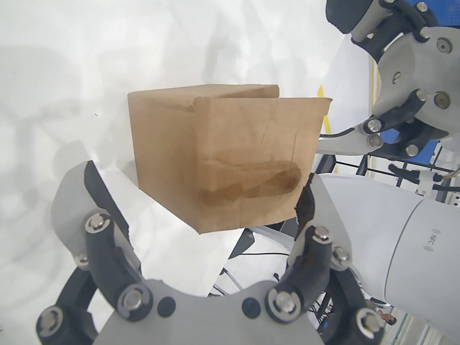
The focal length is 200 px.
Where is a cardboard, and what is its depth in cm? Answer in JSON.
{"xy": [227, 157], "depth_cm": 10.3}
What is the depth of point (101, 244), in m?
0.07
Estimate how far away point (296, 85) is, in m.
0.33
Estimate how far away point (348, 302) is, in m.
0.07
